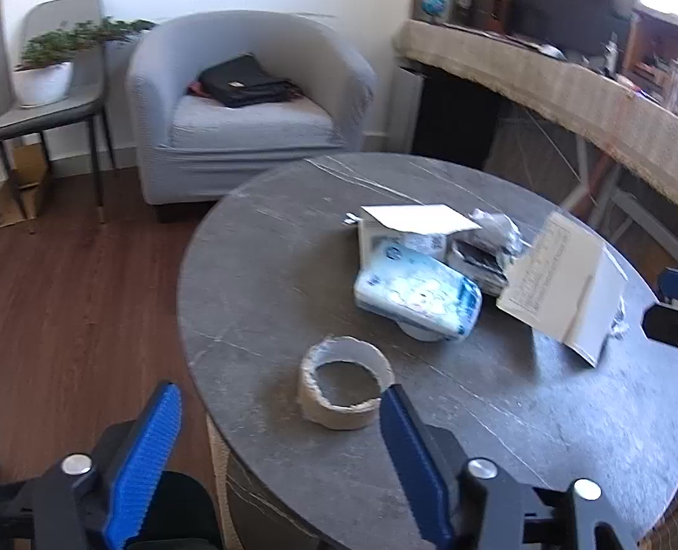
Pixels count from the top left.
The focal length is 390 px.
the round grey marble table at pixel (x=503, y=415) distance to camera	21 centimeters.
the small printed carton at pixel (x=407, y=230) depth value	24 centimeters.
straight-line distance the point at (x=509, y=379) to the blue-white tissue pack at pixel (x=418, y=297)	8 centimeters.
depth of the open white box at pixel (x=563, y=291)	23 centimeters.
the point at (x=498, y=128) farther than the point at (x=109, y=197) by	35 centimeters.
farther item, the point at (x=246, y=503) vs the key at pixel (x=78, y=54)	Not in view.
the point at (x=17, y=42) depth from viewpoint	97 centimeters.
